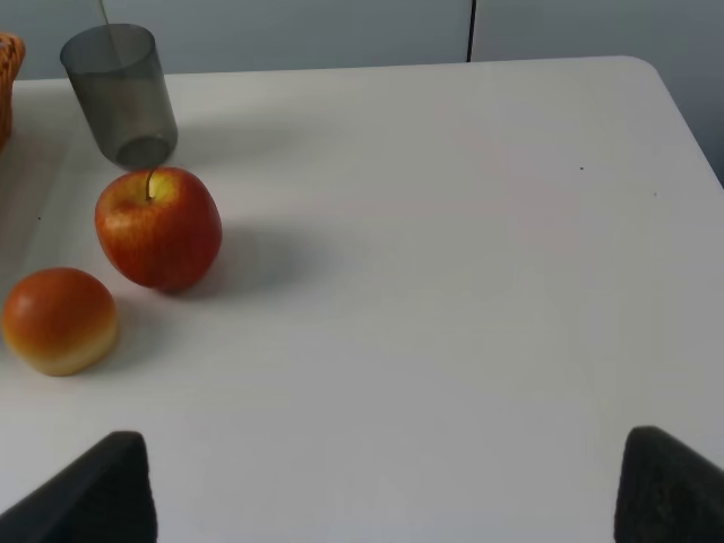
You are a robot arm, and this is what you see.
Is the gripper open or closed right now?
Open
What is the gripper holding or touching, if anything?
Nothing
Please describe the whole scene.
A mostly empty white table stands in front of a grey background. On its left side are a grey translucent cup, a red apple and a round orange-brown item that looks like a bun, with part of a brown woven object at the left edge. Two dark gripper fingers show at the bottom corners.
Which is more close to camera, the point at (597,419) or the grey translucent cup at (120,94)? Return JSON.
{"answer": "point at (597,419)"}
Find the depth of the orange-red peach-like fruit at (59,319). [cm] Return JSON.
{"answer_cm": 40.0}
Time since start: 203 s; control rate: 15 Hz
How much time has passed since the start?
203 s
